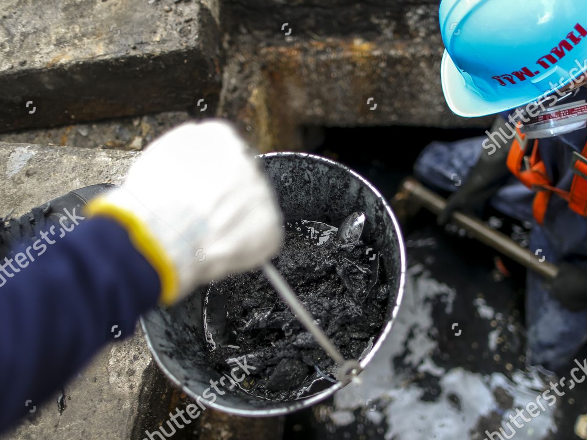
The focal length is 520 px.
**Question:** What's the camera depth reading for the white glove near x=197, y=208? No need to be exact.
**Answer:** 18 in

